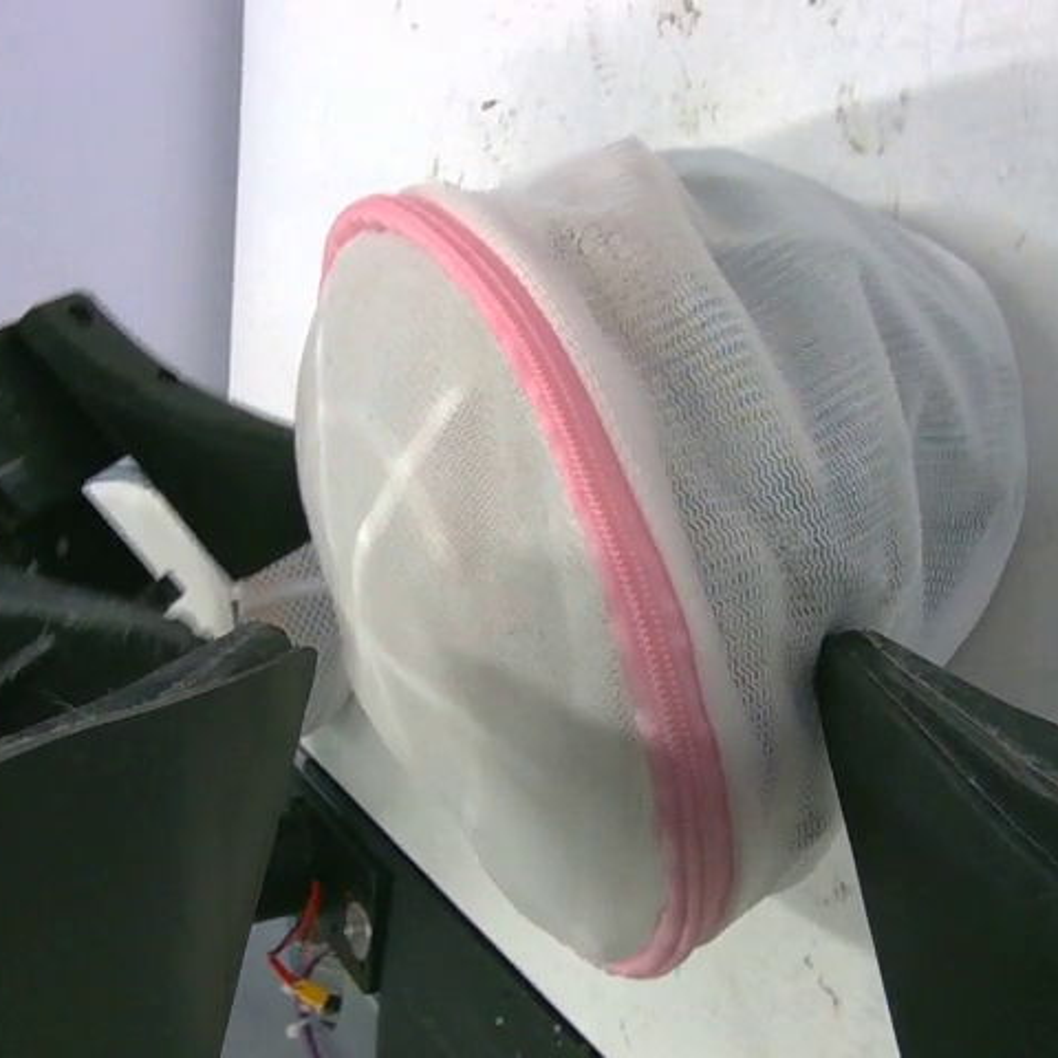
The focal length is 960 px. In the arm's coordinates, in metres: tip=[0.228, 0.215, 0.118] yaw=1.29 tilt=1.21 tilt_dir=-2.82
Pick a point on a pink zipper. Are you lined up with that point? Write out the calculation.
Pink zipper: pixel (640, 589)
Where the gripper would land if it went straight down: (557, 644)
Offset right in the image ≈ 0.026 m
Offset up in the image ≈ 0.010 m
Image right, in the arm's axes = (cos(yaw), sin(yaw)) = (cos(1.29), sin(1.29)) = (0.277, 0.961)
Image up, in the arm's axes = (-sin(yaw), cos(yaw)) = (-0.961, 0.277)
Move = offset right × image right + offset up × image up = 0.026 × (0.277, 0.961) + 0.010 × (-0.961, 0.277) = (-0.002, 0.028) m
Target = tip + move = (0.228, 0.215) + (-0.002, 0.028) = (0.226, 0.243) m
Distance to move = √((-0.002)² + 0.028²) = 0.028 m
Lined up (within 0.02 m)? 0.028 ≥ 0.02, so no
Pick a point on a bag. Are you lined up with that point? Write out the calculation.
Bag: pixel (664, 430)
Where the gripper would land if it went straight down: (557, 644)
Offset right in the image ≈ 0.024 m
Offset up in the image ≈ 0.031 m
Image right, in the arm's axes = (cos(yaw), sin(yaw)) = (cos(1.29), sin(1.29)) = (0.277, 0.961)
Image up, in the arm's axes = (-sin(yaw), cos(yaw)) = (-0.961, 0.277)
Move = offset right × image right + offset up × image up = 0.024 × (0.277, 0.961) + 0.031 × (-0.961, 0.277) = (-0.023, 0.032) m
Target = tip + move = (0.228, 0.215) + (-0.023, 0.032) = (0.205, 0.247) m
Distance to move = √((-0.023)² + 0.032²) = 0.039 m
Lined up (within 0.02 m)? 0.039 ≥ 0.02, so no
